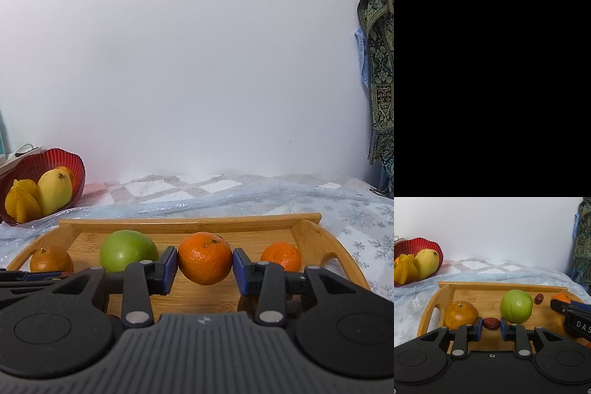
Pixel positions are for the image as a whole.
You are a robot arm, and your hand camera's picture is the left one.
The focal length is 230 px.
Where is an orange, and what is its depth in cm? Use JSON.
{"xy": [204, 258], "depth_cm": 13.3}
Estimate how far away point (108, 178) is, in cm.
61.1
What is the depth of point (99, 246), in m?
0.277
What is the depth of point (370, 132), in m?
0.506
